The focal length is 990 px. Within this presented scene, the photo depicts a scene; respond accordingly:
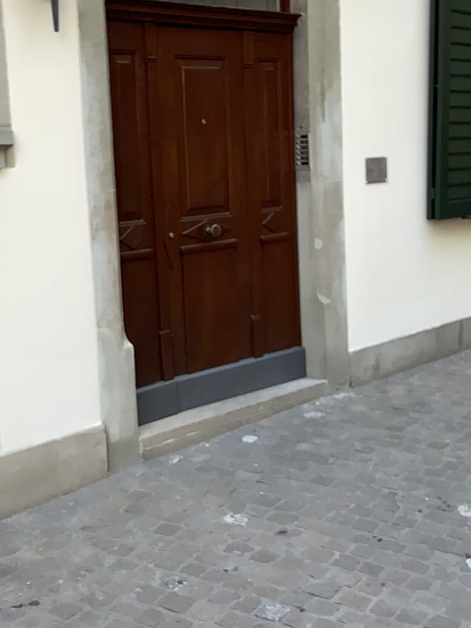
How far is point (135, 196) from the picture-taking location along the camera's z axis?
15.0 feet

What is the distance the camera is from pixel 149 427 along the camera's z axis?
4672mm

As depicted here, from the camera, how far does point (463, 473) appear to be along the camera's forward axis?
424 centimetres

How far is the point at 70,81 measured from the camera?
403cm

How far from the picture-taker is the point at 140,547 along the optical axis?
3589 millimetres

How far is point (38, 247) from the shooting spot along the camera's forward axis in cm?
399

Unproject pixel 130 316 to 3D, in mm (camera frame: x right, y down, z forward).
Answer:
(-490, 12, 4619)

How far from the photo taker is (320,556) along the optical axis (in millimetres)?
3503

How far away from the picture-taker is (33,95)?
3.90 metres

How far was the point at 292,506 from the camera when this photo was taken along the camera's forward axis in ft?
12.9
